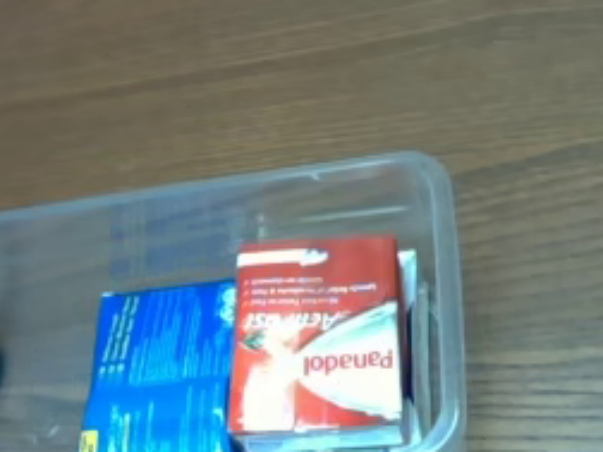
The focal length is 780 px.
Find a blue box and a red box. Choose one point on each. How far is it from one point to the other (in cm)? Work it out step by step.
Blue box: pixel (159, 395), depth ≈ 36.7 cm
Red box: pixel (317, 364), depth ≈ 32.0 cm
Offset in the image plane ≈ 8.2 cm
Depth offset = 36.7 - 32.0 = 4.7 cm
Distance = √(offset in the image plane² + depth offset²) = √(8.2² + 4.7²) = 9.5 cm
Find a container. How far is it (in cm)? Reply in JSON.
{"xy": [15, 269], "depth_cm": 38.8}
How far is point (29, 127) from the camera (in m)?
0.514
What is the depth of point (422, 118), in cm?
45.0
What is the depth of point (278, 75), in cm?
48.7
